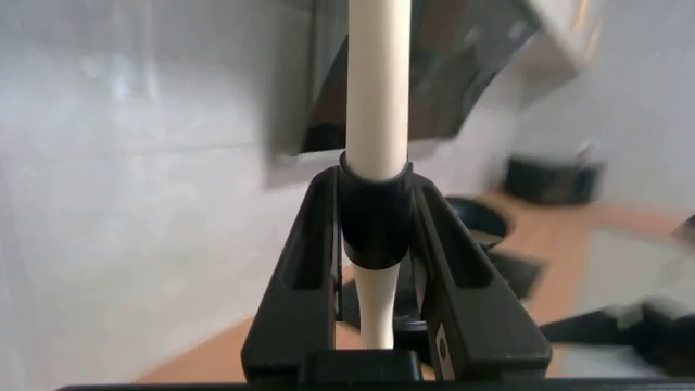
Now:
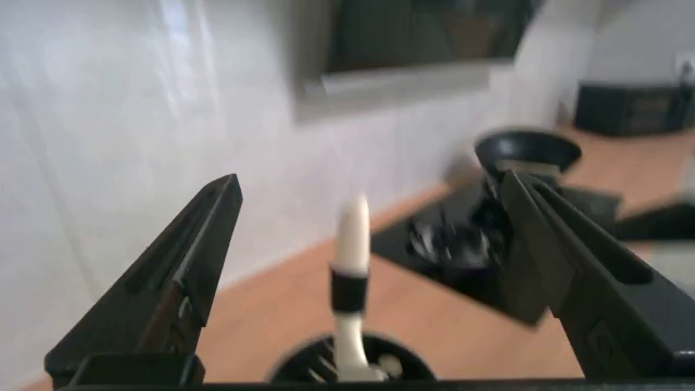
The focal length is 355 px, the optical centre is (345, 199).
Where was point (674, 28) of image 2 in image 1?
[578, 119]
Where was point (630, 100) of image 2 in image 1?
[548, 175]
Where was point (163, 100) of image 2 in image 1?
[141, 164]
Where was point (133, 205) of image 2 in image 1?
[95, 268]
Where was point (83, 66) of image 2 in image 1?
[66, 130]
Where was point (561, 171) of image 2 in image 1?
[500, 240]
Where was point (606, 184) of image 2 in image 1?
[532, 249]
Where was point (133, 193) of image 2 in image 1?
[97, 256]
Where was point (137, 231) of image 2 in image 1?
[95, 295]
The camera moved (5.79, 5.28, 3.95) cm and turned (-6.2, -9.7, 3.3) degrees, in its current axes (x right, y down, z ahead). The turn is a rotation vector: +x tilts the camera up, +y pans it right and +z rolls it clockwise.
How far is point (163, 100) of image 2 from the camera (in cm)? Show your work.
Same point in image 1: (141, 164)
Lens distortion: small
Corrected for the turn = (141, 164) rotated by (6.2, 9.7, -3.3) degrees = (210, 138)
Disparity in x = 210 − 163 = 47 px
Pixels from centre = 210 − 345 = -135 px
Depth = (focal length × move right − pixels from centre × move ahead) / disparity = (355 × 5.79 − (-135) × 3.95) / 47 = (2055.45 − (-533.25)) / 47 = 2588.7 / 47 = 55.1 cm
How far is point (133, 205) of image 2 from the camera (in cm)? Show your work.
Same point in image 1: (95, 268)
Lens distortion: small
Corrected for the turn = (95, 268) rotated by (6.2, 9.7, -3.3) degrees = (182, 235)
Disparity in x = 182 − 133 = 49 px
Pixels from centre = 182 − 345 = -163 px
Depth = (focal length × move right − pixels from centre × move ahead) / disparity = (355 × 5.79 − (-163) × 3.95) / 49 = (2055.45 − (-643.85)) / 49 = 2699.3 / 49 = 55.1 cm
